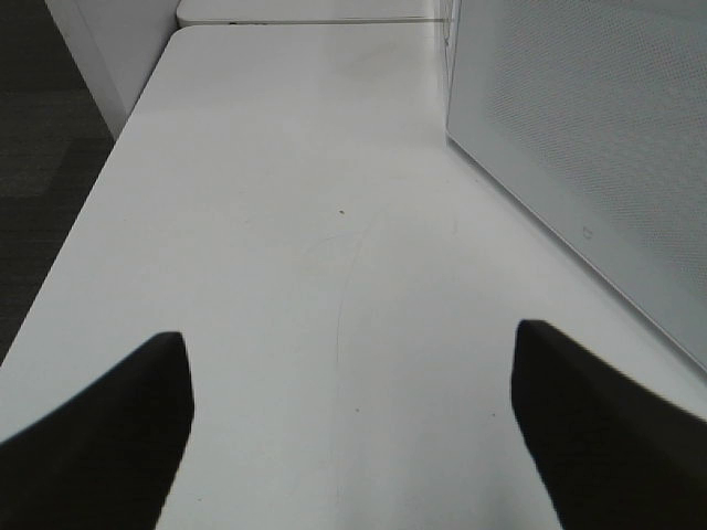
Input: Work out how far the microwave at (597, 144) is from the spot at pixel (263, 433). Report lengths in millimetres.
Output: It's about 298 millimetres.
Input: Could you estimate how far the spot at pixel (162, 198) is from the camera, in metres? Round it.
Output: About 0.51 metres from the camera.
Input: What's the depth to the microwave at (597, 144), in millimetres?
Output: I'd estimate 373 millimetres.
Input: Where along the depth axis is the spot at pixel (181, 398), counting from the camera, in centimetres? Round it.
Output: The camera is 11 centimetres from the spot at pixel (181, 398).
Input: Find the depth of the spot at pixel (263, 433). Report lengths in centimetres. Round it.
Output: It's roughly 37 centimetres from the lens.
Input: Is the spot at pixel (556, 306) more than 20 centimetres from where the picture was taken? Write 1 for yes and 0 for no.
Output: 1
